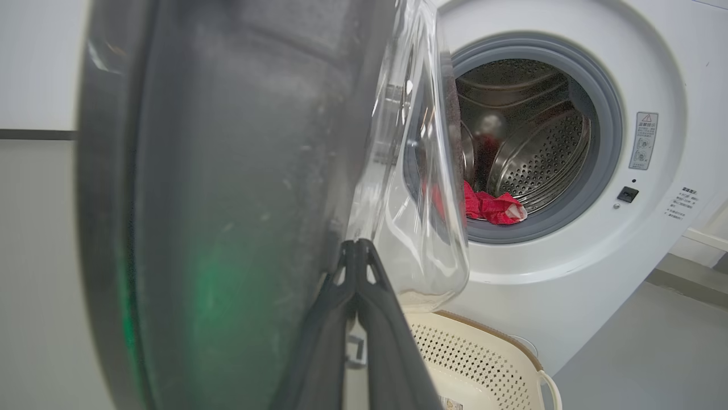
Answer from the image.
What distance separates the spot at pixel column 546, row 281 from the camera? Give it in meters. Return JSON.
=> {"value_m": 0.467}
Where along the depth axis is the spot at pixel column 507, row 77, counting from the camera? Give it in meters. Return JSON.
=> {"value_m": 0.601}
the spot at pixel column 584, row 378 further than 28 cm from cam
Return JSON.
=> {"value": true}
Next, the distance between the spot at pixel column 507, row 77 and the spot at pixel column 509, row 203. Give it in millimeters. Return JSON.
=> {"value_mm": 296}
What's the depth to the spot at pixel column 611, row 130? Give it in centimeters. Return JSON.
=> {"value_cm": 36.7}
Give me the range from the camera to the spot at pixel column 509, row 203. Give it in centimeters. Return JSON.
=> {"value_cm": 50.2}
